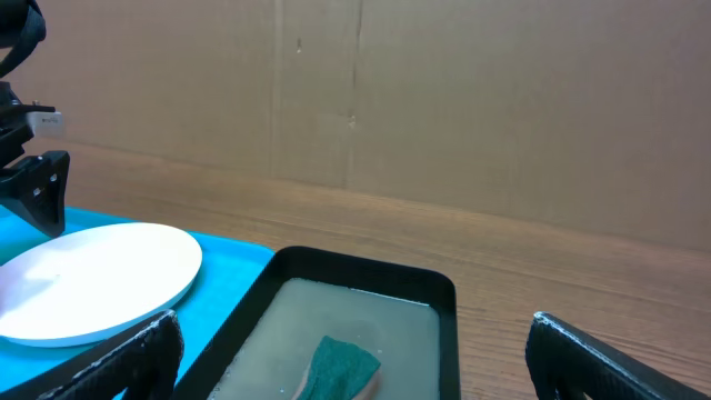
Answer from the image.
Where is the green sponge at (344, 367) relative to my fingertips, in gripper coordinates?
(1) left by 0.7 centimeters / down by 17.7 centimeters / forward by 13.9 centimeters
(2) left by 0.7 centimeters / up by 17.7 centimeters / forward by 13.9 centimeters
(1)
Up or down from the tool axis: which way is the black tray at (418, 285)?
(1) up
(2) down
(2)
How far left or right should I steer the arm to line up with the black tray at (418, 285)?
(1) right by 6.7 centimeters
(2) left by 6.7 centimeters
(1)
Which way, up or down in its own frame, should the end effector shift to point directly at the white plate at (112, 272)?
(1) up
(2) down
(2)
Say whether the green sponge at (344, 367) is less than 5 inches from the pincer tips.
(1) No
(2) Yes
(1)
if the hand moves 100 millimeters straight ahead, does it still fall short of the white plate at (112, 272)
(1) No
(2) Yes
(2)
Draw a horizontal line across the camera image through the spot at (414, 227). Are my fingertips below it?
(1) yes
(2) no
(1)
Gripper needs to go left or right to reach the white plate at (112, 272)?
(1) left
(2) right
(1)
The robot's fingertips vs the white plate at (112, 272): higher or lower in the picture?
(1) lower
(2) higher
(1)
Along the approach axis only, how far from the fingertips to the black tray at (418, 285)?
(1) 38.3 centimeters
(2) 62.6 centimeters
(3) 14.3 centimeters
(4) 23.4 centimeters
(4)
